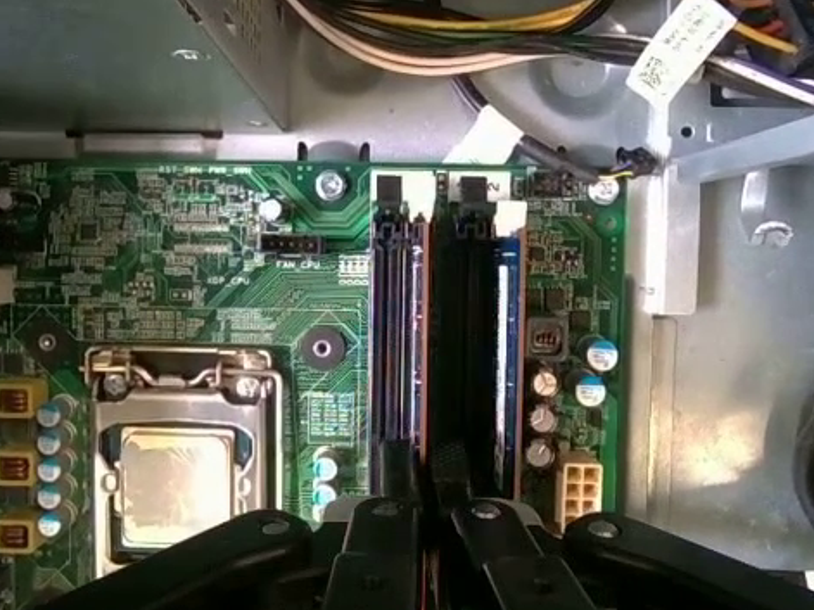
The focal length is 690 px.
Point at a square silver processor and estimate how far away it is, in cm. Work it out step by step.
Position in the image: (173, 470)
Edge pixels: (120, 489), (234, 489)
Size in the image = 234 - 120 = 114 px
Physical size ≈ 3.1 cm
Depth = focal length · physical size / size in the image = 690 · 3.1 / 114 = 18.8 cm
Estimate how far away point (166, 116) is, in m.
0.167
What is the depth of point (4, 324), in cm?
18.5
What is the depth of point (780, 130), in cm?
13.7
